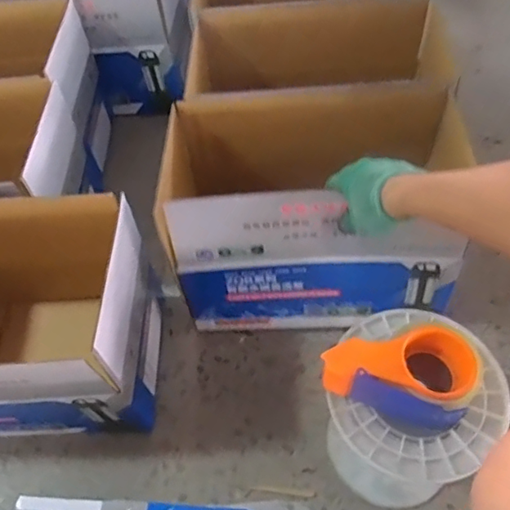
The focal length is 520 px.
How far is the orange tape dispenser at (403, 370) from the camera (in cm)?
54.8
